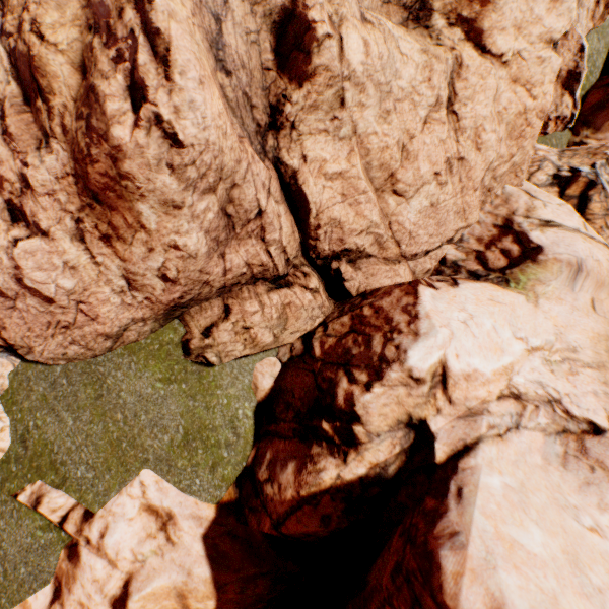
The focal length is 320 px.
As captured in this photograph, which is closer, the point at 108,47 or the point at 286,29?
the point at 108,47

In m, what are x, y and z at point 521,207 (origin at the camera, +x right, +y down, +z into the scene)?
(4.88, -2.18, 7.45)

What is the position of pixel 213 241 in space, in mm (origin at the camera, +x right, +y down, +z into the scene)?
(-1627, -1125, 5794)

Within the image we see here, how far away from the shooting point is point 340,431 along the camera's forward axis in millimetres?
5305

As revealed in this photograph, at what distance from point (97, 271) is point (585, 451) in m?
8.71

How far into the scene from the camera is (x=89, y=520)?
6.02 metres

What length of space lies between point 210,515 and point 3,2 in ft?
31.0

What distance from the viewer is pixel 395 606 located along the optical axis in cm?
368

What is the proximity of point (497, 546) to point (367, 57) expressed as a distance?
725 cm

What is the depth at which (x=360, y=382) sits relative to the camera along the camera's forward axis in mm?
5327

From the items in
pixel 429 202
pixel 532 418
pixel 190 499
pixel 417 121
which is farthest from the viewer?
pixel 429 202

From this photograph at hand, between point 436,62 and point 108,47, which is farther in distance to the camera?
point 436,62

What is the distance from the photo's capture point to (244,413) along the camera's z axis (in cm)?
656

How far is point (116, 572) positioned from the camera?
563cm

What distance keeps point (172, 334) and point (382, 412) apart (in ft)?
14.4

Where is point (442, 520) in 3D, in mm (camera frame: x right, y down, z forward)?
(1620, 2551, 3811)

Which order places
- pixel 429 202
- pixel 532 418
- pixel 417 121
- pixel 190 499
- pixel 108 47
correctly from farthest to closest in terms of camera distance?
pixel 429 202 → pixel 417 121 → pixel 190 499 → pixel 532 418 → pixel 108 47

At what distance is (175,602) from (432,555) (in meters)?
4.96

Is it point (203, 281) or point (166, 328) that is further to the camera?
point (166, 328)

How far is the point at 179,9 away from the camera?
4333 mm

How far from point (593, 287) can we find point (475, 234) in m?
2.62

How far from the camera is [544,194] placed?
801 centimetres

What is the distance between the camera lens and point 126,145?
446cm
